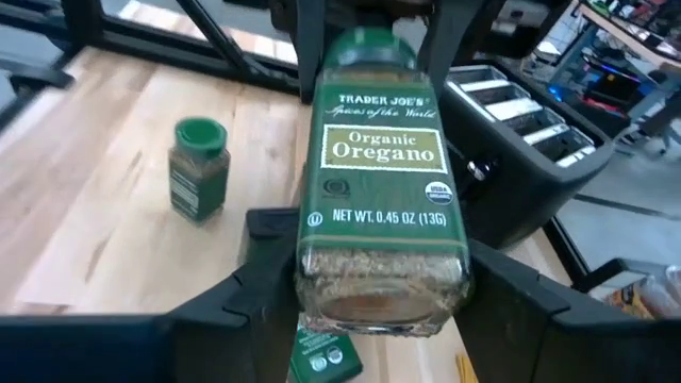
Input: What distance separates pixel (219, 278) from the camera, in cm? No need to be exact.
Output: Around 33cm.
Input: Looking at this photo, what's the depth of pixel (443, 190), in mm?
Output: I'd estimate 88mm.
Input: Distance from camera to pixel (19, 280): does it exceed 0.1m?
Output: Yes
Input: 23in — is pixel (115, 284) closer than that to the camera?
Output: Yes
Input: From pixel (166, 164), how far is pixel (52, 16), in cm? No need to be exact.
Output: It's about 29cm.
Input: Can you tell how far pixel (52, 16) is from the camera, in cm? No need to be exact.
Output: It's about 47cm away.
